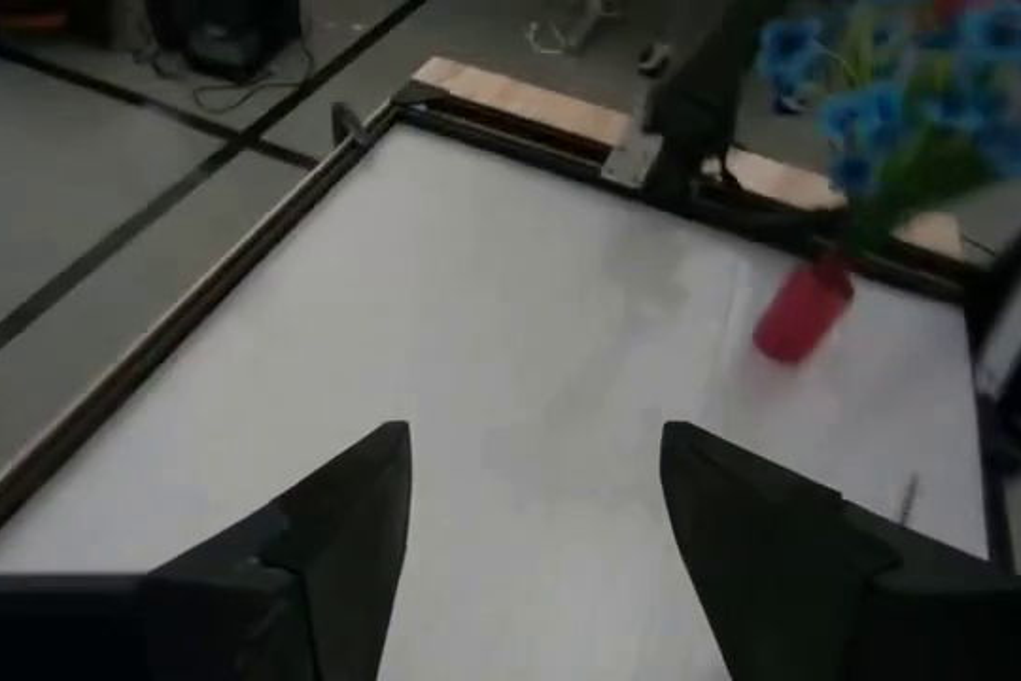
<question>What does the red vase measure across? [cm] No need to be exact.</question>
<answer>~6 centimeters</answer>
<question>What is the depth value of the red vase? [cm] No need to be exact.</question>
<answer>~58 centimeters</answer>
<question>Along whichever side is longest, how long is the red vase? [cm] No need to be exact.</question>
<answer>~12 centimeters</answer>
